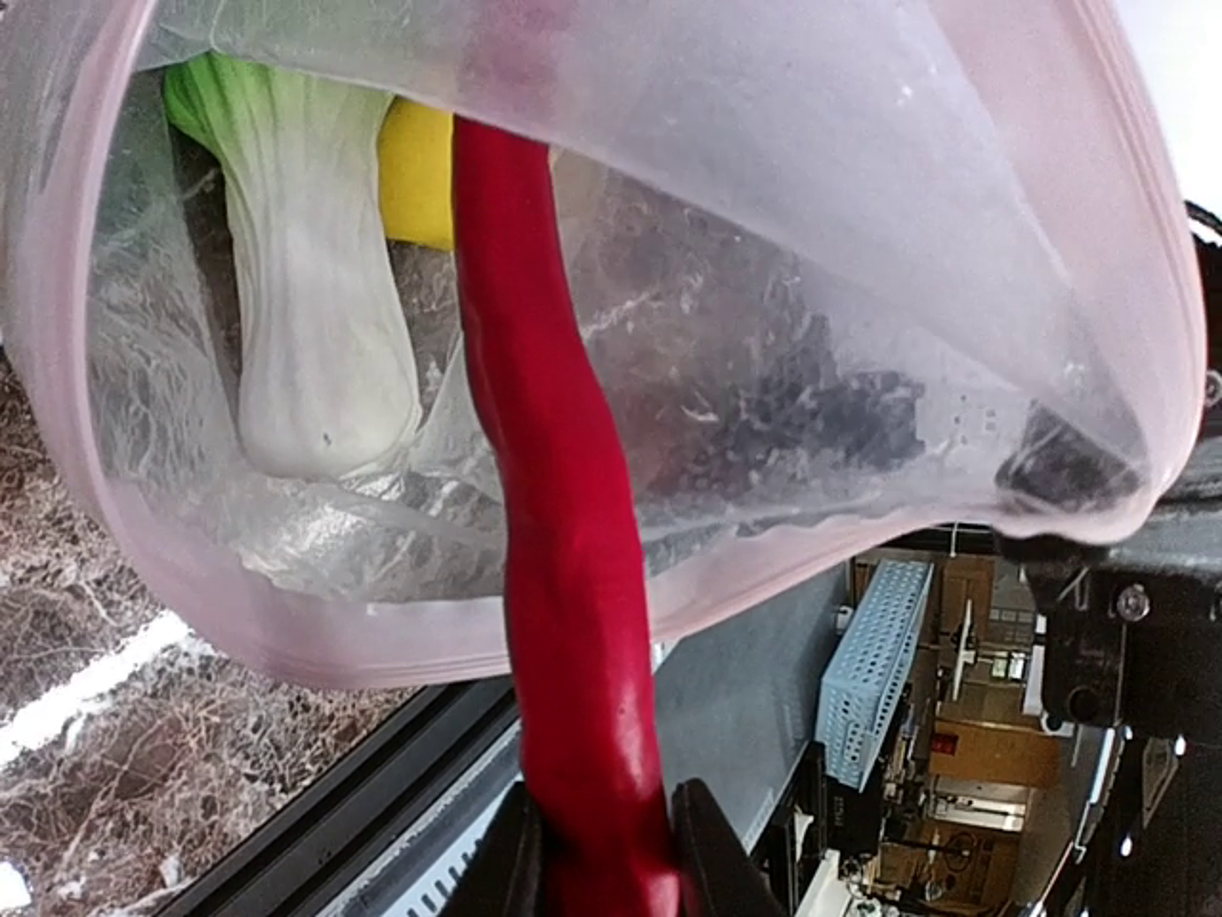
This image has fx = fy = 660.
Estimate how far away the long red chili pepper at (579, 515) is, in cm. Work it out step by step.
Physical span ≈ 1.7 cm
Endpoints: (509, 525), (632, 508)
Span in the image = √((632 − 509)² + (525 − 508)²) = 124 px
Distance = focal length × physical span / span in the image = 660 × 1.7 / 124 = 9.0 cm
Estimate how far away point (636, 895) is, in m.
0.075
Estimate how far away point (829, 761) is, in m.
0.776
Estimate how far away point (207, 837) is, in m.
0.192
